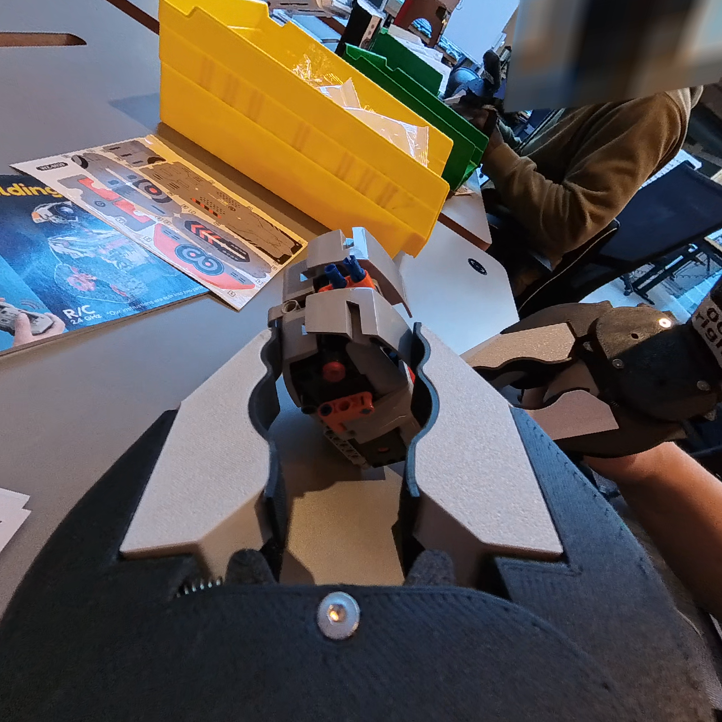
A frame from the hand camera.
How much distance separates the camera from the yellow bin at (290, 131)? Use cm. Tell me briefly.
In camera coordinates, the yellow bin at (290, 131) has a depth of 32.5 centimeters.

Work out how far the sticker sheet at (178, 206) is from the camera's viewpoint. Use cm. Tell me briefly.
From where the picture was taken, the sticker sheet at (178, 206) is about 27.8 centimeters away.

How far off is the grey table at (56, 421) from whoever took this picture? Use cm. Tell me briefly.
The camera sees the grey table at (56, 421) at a depth of 15.2 centimeters.

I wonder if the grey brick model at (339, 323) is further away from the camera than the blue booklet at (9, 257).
Nope.

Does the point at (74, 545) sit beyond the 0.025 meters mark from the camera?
Yep.

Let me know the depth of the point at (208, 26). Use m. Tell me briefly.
The point at (208, 26) lies at roughly 0.285 meters from the camera.

